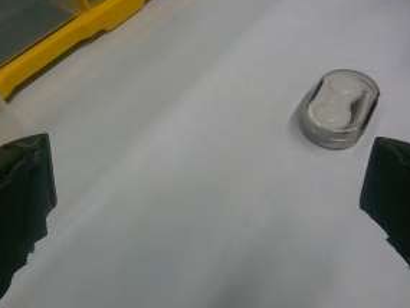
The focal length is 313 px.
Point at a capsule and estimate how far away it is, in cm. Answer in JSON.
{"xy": [338, 108], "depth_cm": 20.8}
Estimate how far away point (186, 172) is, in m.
0.211
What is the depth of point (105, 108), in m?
0.254
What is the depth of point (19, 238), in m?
0.071
